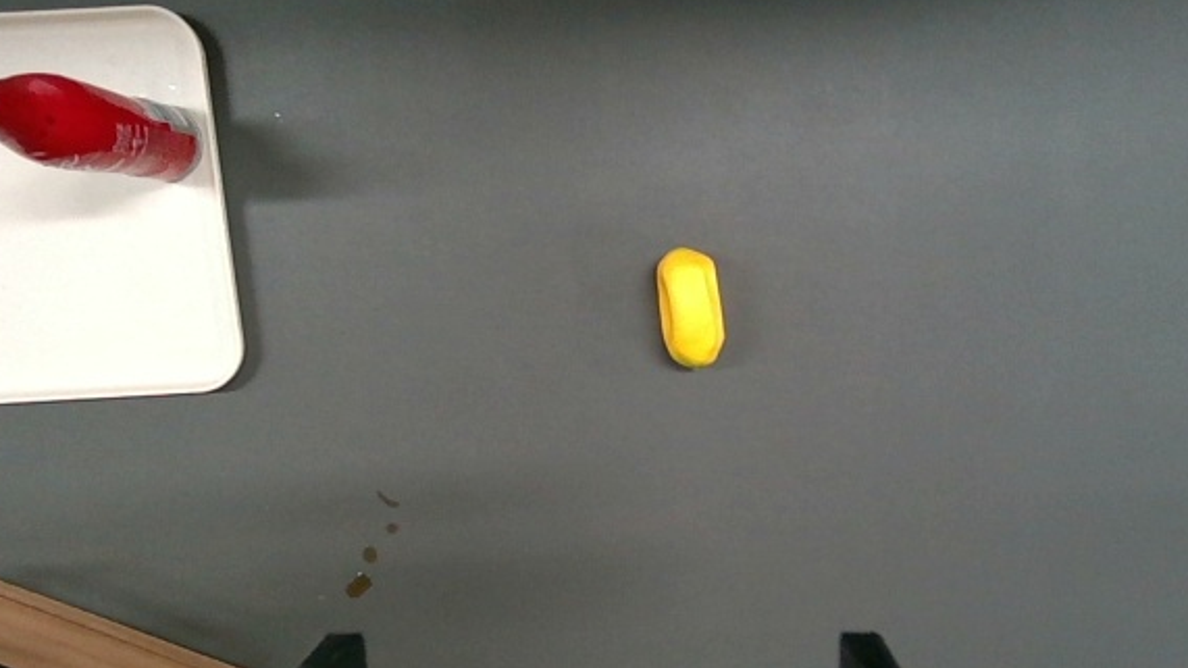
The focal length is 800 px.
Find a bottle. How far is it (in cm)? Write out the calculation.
Position in the image: (84, 127)
Edge pixels: (76, 170), (93, 84)
Size in pixels = sqrt((93 - 76)^2 + (170 - 84)^2) = 88 px
Actual size ≈ 5.1 cm
Depth = focal length * actual size / size in pixels = 800 * 5.1 / 88 = 46.4 cm
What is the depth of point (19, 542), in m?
0.610
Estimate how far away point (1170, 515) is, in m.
0.620
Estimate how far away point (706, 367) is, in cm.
59.5
